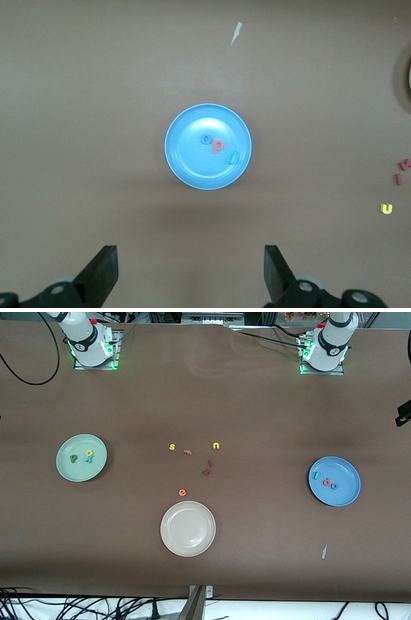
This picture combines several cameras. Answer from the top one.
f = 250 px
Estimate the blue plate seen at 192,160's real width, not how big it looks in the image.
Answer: 19.9 centimeters.
